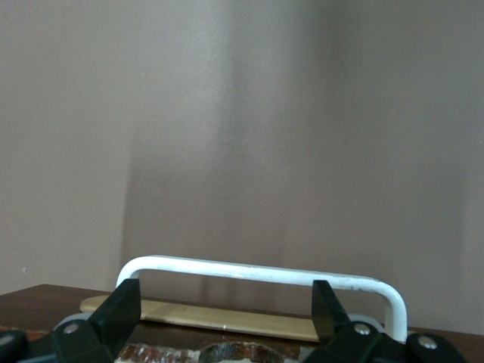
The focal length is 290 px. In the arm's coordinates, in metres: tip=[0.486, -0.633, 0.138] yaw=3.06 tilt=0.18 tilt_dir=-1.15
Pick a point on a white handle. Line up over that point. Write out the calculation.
White handle: pixel (395, 310)
Going straight down, the gripper lands at: (247, 253)
Gap right in the picture: about 0.101 m
Gap up in the picture: about -0.015 m
Picture right, in the arm's axes = (cos(yaw), sin(yaw)) = (cos(3.06), sin(3.06)) = (-0.997, 0.082)
Picture up, in the arm's axes = (-sin(yaw), cos(yaw)) = (-0.082, -0.997)
Move = gap right * picture right + gap up * picture up = 0.101 * (-0.997, 0.082) + (-0.015) * (-0.082, -0.997) = (-0.099, 0.023) m
New position = tip + move = (0.486, -0.633) + (-0.099, 0.023) = (0.387, -0.610) m
Distance to move = sqrt((-0.099)^2 + 0.023^2) = 0.102 m
Lined up before moving (within 0.02 m)? 0.102 >= 0.02, so no
